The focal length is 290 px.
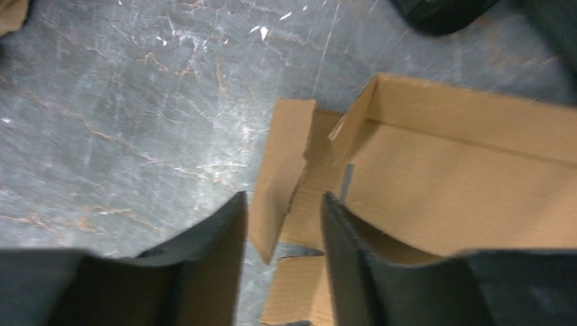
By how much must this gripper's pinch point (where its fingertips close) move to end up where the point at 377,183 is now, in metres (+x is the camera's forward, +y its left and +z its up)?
(0.035, -0.059, 0.004)

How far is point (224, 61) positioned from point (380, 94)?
0.107m

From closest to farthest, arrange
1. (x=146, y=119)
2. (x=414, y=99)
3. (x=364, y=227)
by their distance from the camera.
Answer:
(x=364, y=227)
(x=414, y=99)
(x=146, y=119)

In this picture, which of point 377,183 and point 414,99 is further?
point 377,183

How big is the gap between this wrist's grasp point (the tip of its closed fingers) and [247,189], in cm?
5.7

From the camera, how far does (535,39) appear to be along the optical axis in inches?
6.47

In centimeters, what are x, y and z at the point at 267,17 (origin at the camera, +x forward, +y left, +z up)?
(19.2, 1.3, 9.6)

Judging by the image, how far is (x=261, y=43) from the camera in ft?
0.635

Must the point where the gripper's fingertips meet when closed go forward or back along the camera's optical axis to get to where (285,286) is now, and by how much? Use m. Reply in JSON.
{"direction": "forward", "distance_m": 0.041}

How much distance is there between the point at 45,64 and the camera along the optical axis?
22.6 cm

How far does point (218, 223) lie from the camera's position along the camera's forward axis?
10.1 cm

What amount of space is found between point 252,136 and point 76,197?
15.0 cm

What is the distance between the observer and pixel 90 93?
220 millimetres

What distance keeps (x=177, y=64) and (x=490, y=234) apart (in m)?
0.230

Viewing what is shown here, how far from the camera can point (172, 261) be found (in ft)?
0.204

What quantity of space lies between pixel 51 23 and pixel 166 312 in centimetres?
26.6

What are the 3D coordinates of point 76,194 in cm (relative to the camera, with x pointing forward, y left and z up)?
(22.7, 16.4, -2.4)

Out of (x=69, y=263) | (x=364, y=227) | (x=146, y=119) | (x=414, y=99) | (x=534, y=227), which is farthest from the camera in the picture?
(x=146, y=119)

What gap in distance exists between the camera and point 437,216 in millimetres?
179

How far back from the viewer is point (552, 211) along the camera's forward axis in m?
0.167

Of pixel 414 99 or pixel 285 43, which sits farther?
pixel 285 43

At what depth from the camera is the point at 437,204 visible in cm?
17.8

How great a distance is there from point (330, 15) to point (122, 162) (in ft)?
0.588

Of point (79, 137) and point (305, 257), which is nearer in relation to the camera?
point (305, 257)

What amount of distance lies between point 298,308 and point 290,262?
0.031 metres

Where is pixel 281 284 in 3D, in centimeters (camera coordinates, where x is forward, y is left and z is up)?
(19.1, 0.4, -7.9)

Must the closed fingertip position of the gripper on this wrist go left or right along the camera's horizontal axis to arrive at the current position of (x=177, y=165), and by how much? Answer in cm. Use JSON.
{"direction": "left", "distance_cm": 7.7}
